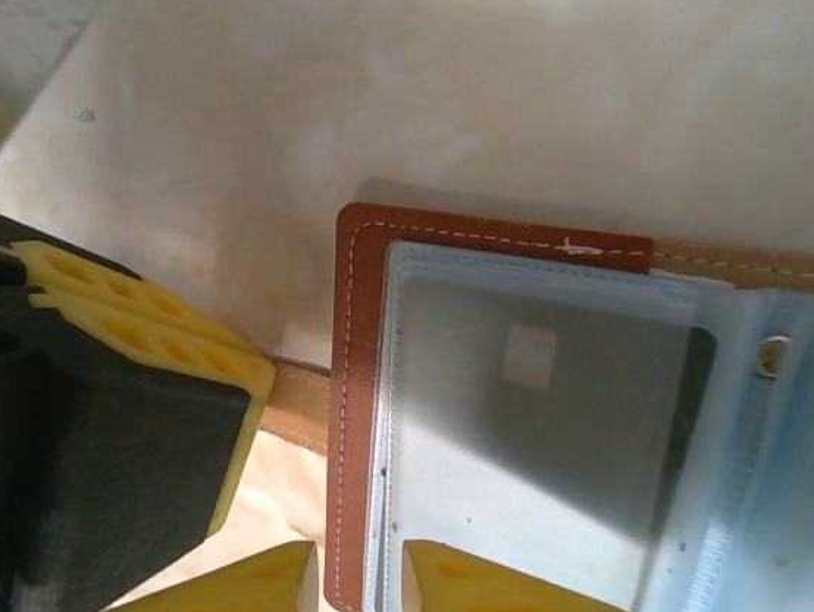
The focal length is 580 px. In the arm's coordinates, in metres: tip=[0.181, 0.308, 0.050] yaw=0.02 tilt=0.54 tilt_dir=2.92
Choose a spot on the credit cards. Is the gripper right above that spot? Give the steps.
Credit cards: at (548, 433)
Where the gripper would land: (437, 476)
Gap right in the picture ~ 0.020 m
Gap up in the picture ~ 0.015 m
Picture right, in the arm's axes = (cos(yaw), sin(yaw)) = (cos(0.02), sin(0.02)) = (1.000, 0.020)
Picture up, in the arm's axes = (-sin(yaw), cos(yaw)) = (-0.020, 1.000)
Move = gap right * picture right + gap up * picture up = 0.020 * (1.000, 0.020) + 0.015 * (-0.020, 1.000) = (0.020, 0.015) m
New position = tip + move = (0.181, 0.308) + (0.020, 0.015) = (0.201, 0.323) m
Distance to move = sqrt(0.020**2 + 0.015**2) = 0.025 m
Lined up (within 0.02 m)? 0.025 >= 0.02, so no
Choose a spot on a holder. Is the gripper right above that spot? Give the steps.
Holder: at (354, 359)
Where the gripper would land: (437, 476)
Gap right in the picture ~ -0.022 m
Gap up in the picture ~ 0.021 m
Picture right, in the arm's axes = (cos(yaw), sin(yaw)) = (cos(0.02), sin(0.02)) = (1.000, 0.020)
Picture up, in the arm's axes = (-sin(yaw), cos(yaw)) = (-0.020, 1.000)
Move = gap right * picture right + gap up * picture up = -0.022 * (1.000, 0.020) + 0.021 * (-0.020, 1.000) = (-0.022, 0.021) m
New position = tip + move = (0.181, 0.308) + (-0.022, 0.021) = (0.159, 0.329) m
Distance to move = sqrt((-0.022)**2 + 0.021**2) = 0.030 m
Lined up (within 0.02 m)? 0.030 >= 0.02, so no
